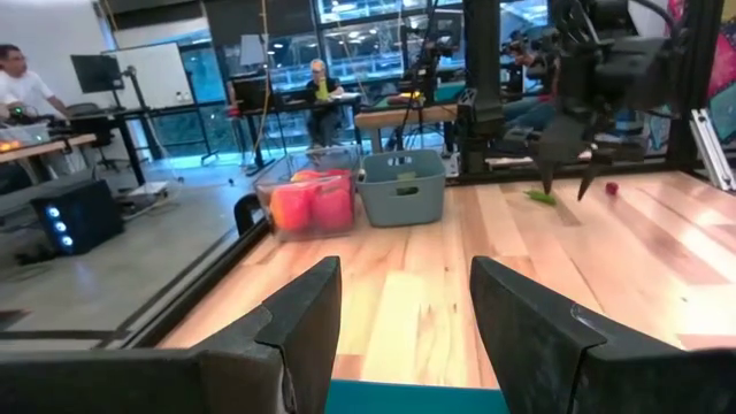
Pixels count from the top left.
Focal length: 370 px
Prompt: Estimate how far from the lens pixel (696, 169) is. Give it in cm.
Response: 65.0 cm.

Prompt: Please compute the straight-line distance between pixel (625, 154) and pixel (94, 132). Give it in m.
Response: 4.325 m.

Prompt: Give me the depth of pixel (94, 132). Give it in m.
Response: 3.536 m.

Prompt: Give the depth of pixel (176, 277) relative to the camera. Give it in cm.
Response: 235.4 cm.

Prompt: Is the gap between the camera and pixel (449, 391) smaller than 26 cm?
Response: Yes.

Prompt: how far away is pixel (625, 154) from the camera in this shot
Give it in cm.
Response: 47.7 cm.

